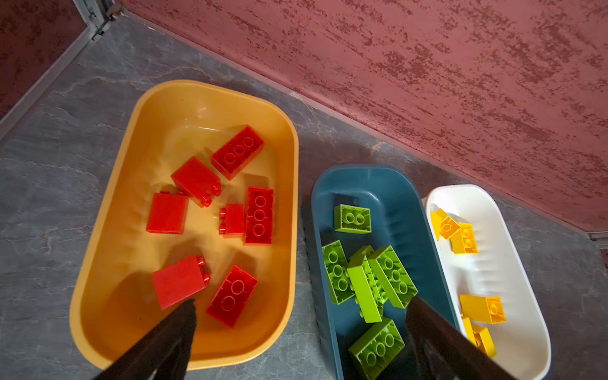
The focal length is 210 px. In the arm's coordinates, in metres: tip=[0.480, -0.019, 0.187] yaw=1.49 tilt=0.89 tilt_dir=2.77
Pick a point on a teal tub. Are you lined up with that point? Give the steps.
Teal tub: at (388, 187)
Spot straight below the gripper: (252, 293)
Gap right in the image ≈ 0.187 m
Gap up in the image ≈ 0.129 m
Image right, in the arm's axes = (cos(yaw), sin(yaw)) = (cos(1.49), sin(1.49)) = (0.081, 0.997)
Image up, in the arm's axes = (-sin(yaw), cos(yaw)) = (-0.997, 0.081)
Move = gap right × image right + gap up × image up = 0.187 × (0.081, 0.997) + 0.129 × (-0.997, 0.081) = (-0.113, 0.197) m
Goal = tip + move = (0.480, -0.019) + (-0.113, 0.197) = (0.367, 0.178) m
Distance to move = √((-0.113)² + 0.197²) = 0.227 m
Lined up (within 0.02 m)? 0.227 ≥ 0.02, so no
